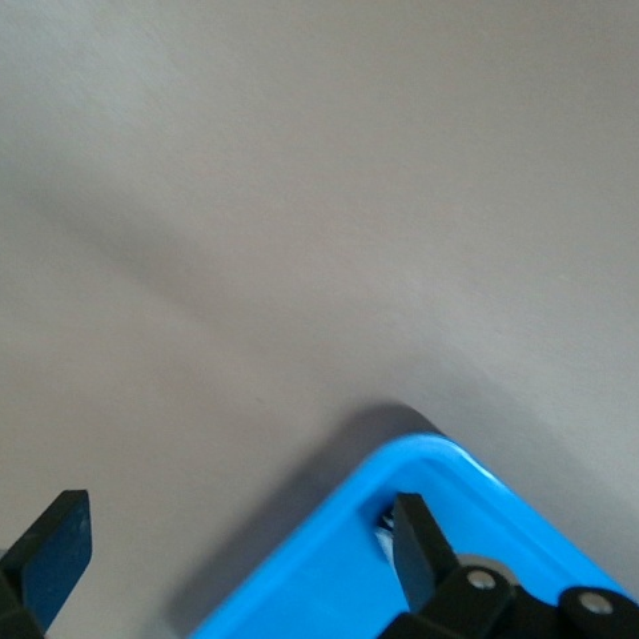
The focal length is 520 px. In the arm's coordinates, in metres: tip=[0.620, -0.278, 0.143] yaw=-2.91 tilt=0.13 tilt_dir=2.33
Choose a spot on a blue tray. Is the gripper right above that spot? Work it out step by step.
Blue tray: pixel (328, 585)
Going straight down, the gripper lands at: (241, 381)
Offset right in the image ≈ 0.052 m
Offset up in the image ≈ -0.144 m
Image right, in the arm's axes = (cos(yaw), sin(yaw)) = (cos(-2.91), sin(-2.91)) = (-0.973, -0.230)
Image up, in the arm's axes = (-sin(yaw), cos(yaw)) = (0.230, -0.973)
Move = offset right * image right + offset up * image up = 0.052 * (-0.973, -0.230) + (-0.144) * (0.230, -0.973) = (-0.084, 0.128) m
Goal = tip + move = (0.620, -0.278) + (-0.084, 0.128) = (0.536, -0.150) m
Length of the move = sqrt((-0.084)^2 + 0.128^2) = 0.153 m
Lined up (within 0.02 m)? 0.153 >= 0.02, so no
